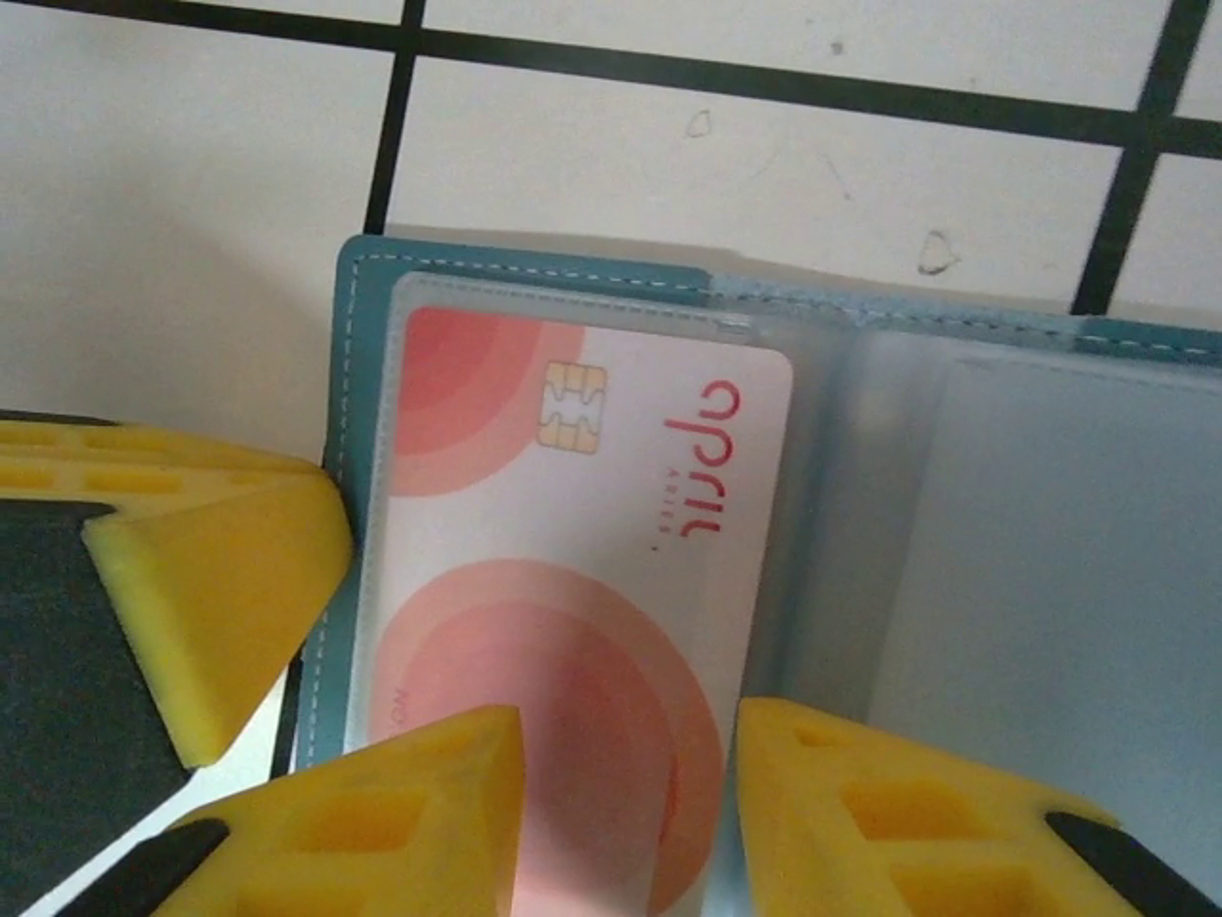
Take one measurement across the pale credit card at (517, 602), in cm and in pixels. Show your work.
Real size: about 5.5 cm
Opposite edges: (373, 578), (748, 641)
Apparent size = sqrt((748 - 373)^2 + (641 - 578)^2) = 380 px
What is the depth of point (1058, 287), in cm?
8.9
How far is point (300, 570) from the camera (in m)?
0.107
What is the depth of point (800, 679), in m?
0.096
